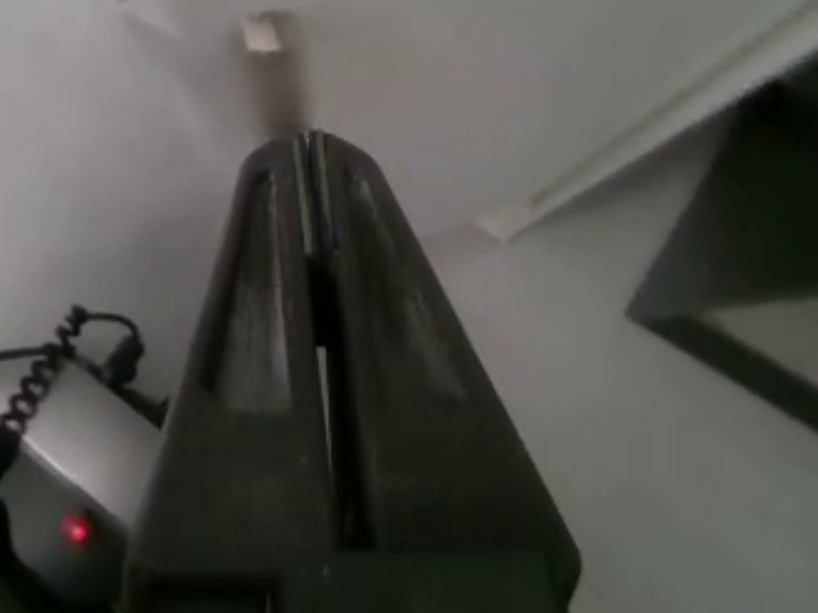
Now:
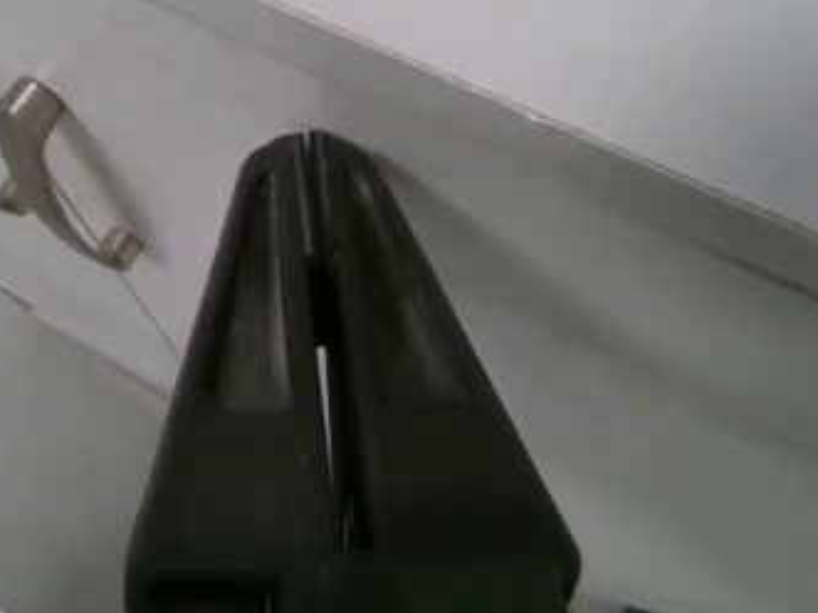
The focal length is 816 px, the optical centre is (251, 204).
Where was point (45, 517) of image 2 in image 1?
[131, 185]
